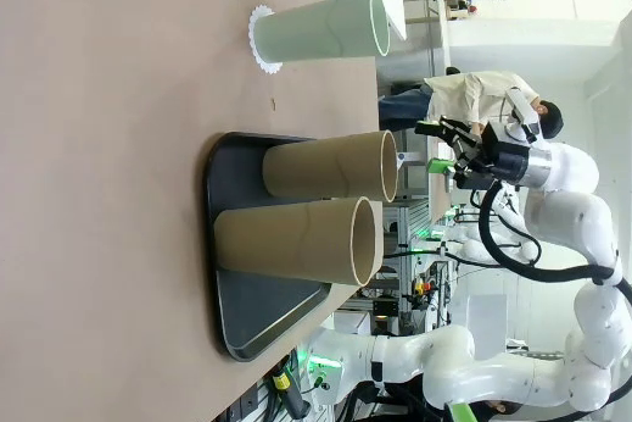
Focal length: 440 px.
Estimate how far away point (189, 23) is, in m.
0.39
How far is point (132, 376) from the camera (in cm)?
33.7
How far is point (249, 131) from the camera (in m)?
0.52
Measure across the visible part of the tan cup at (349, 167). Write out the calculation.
Real size ≈ 16.3 cm
Edge pixels: (263, 167), (396, 167)
Apparent size = 396 − 263 = 133 px
